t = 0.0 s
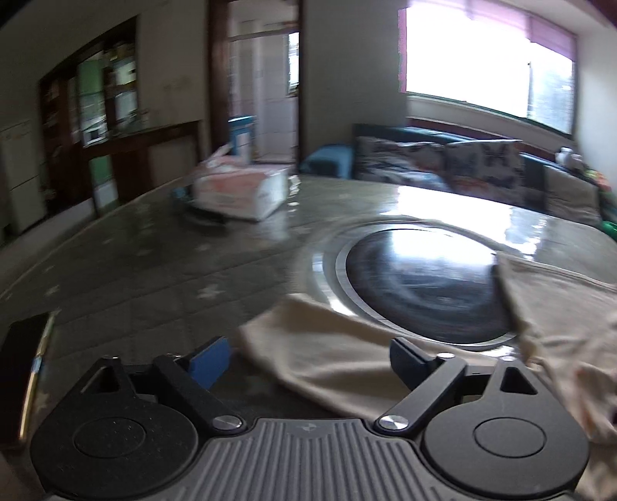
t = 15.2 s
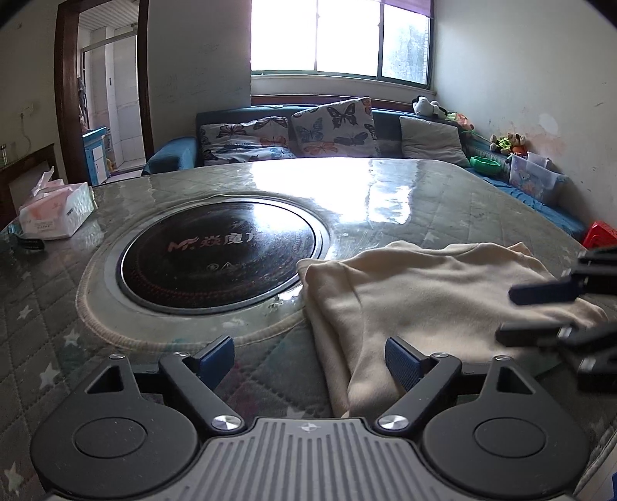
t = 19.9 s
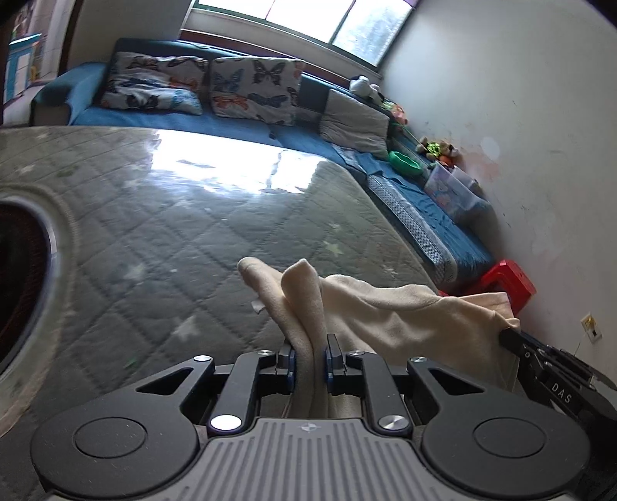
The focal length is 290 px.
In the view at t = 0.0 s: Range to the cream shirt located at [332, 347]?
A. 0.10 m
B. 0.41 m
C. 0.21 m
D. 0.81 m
C
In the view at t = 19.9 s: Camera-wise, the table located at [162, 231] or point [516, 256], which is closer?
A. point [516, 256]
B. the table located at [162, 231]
B
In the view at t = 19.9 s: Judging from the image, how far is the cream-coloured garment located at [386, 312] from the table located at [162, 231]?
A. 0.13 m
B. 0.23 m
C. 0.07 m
B
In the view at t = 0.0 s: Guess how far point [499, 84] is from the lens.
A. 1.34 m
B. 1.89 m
B
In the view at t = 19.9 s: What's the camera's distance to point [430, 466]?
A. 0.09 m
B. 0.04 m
B
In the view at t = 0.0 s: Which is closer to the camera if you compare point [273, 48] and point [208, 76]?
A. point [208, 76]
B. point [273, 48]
A
